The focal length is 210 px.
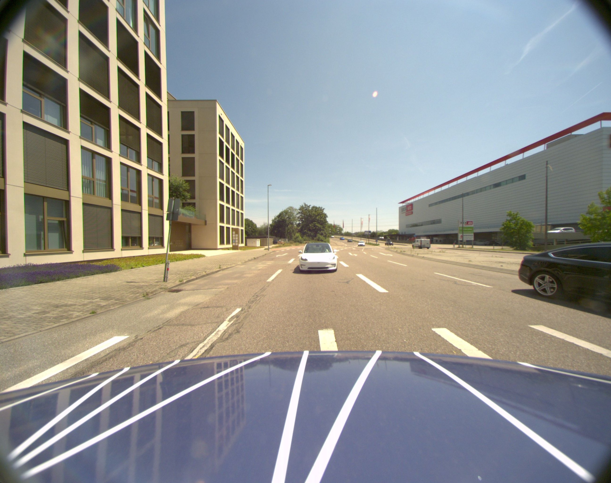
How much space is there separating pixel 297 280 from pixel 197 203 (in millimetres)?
29851

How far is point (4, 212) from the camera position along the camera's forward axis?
993 centimetres

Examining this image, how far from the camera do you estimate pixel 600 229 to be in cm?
2450

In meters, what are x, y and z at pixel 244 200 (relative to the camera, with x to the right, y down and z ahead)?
(-13.60, -9.46, 46.72)

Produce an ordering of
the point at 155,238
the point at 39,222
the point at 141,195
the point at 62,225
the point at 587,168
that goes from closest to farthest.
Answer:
the point at 39,222
the point at 62,225
the point at 141,195
the point at 155,238
the point at 587,168

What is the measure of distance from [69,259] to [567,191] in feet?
306

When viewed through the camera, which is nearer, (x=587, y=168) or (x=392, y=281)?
(x=392, y=281)

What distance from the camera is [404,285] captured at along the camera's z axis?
25.2ft

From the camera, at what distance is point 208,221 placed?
33125 mm

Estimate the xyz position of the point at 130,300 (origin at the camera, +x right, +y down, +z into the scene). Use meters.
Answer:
(-5.62, 1.79, 6.84)

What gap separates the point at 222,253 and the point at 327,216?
52.6m

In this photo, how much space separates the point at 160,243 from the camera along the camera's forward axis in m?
20.7

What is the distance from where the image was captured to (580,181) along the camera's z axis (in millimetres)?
52947

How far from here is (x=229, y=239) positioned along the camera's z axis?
1522 inches

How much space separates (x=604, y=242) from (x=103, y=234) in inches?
1875

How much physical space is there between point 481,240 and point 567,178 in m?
28.2

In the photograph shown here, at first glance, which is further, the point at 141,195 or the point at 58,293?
the point at 141,195

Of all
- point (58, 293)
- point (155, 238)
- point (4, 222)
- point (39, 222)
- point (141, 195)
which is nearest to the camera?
point (58, 293)

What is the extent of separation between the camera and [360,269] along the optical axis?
39.4 feet

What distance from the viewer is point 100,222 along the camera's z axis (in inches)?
573

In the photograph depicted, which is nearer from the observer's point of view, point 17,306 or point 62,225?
point 17,306

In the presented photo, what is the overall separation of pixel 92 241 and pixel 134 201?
8.28 metres

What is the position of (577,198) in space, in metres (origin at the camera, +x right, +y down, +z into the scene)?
(67.47, -11.30, 53.50)
